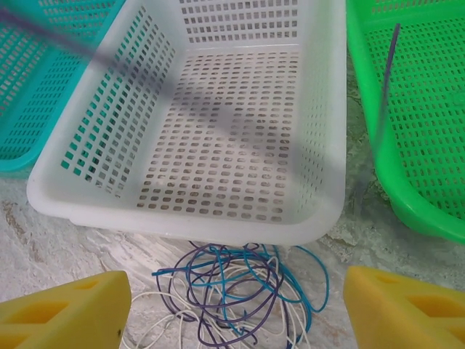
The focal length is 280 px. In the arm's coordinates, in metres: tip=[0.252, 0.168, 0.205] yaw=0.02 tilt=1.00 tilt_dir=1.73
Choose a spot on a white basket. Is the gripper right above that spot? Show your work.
White basket: at (215, 145)
Where the gripper would land: (280, 321)
Error right in the picture: about -0.060 m
Error up in the picture: about 0.195 m
Picture right, in the arm's axes = (cos(yaw), sin(yaw)) = (cos(0.02), sin(0.02)) = (1.000, 0.020)
Picture up, in the arm's axes = (-sin(yaw), cos(yaw)) = (-0.020, 1.000)
Move = error right * picture right + error up * picture up = -0.060 * (1.000, 0.020) + 0.195 * (-0.020, 1.000) = (-0.064, 0.194) m
Goal = tip + move = (0.252, 0.168) + (-0.064, 0.194) = (0.188, 0.362) m
Length of the move = sqrt((-0.064)^2 + 0.194^2) = 0.204 m
Lined up (within 0.02 m)? 0.204 >= 0.02, so no
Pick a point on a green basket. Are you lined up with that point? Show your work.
Green basket: at (420, 160)
Where the gripper would land: (280, 321)
Error right in the picture: about 0.159 m
Error up in the picture: about 0.144 m
Picture right, in the arm's axes = (cos(yaw), sin(yaw)) = (cos(0.02), sin(0.02)) = (1.000, 0.020)
Picture up, in the arm's axes = (-sin(yaw), cos(yaw)) = (-0.020, 1.000)
Move = error right * picture right + error up * picture up = 0.159 * (1.000, 0.020) + 0.144 * (-0.020, 1.000) = (0.156, 0.147) m
Goal = tip + move = (0.252, 0.168) + (0.156, 0.147) = (0.408, 0.315) m
Length of the move = sqrt(0.156^2 + 0.147^2) = 0.214 m
Lined up (within 0.02 m)? 0.214 >= 0.02, so no
